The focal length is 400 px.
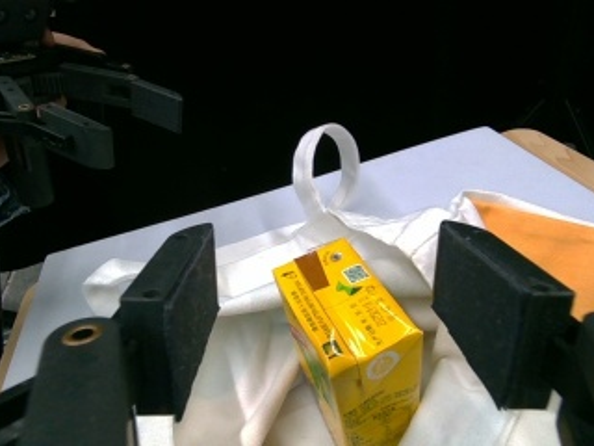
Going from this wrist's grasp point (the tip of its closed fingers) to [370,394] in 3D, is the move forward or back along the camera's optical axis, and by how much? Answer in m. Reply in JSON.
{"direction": "forward", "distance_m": 0.050}

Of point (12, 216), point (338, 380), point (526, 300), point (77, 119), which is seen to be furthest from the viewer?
point (12, 216)

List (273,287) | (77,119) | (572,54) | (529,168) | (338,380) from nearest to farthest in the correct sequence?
(338,380), (77,119), (273,287), (529,168), (572,54)

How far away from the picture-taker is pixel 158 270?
7.8 cm

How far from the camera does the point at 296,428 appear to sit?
22.7 cm

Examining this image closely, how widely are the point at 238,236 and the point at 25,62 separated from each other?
0.214 meters

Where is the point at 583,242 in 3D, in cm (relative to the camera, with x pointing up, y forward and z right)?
(-1.0, 21.5, 15.3)

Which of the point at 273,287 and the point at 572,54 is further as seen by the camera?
the point at 572,54

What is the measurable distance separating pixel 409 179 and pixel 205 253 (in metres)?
0.354

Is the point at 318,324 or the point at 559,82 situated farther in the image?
the point at 559,82

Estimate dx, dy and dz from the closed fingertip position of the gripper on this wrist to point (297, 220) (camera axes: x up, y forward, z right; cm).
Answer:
(0.9, 27.9, -0.7)

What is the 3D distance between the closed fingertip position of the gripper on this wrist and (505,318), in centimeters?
5.1

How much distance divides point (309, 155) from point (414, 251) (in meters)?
0.132

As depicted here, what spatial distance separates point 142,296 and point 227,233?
329 millimetres

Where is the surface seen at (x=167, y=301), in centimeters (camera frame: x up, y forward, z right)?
(-1.3, 6.7, -2.2)

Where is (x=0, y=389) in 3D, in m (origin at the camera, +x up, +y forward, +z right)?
(-0.127, 0.302, -0.225)

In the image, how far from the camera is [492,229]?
23.1 cm

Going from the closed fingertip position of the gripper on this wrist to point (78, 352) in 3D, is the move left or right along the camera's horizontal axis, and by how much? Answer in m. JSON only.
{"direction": "left", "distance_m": 0.039}

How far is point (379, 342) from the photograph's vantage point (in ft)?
0.496

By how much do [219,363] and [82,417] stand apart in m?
0.210

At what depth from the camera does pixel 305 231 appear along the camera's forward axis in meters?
0.330

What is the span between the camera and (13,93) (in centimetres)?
21.1

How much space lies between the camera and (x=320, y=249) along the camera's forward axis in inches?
7.66

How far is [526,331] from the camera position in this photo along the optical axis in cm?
6.9

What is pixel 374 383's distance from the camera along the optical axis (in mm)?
159

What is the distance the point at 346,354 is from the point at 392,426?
6.1cm

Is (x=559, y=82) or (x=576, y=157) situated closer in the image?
(x=576, y=157)
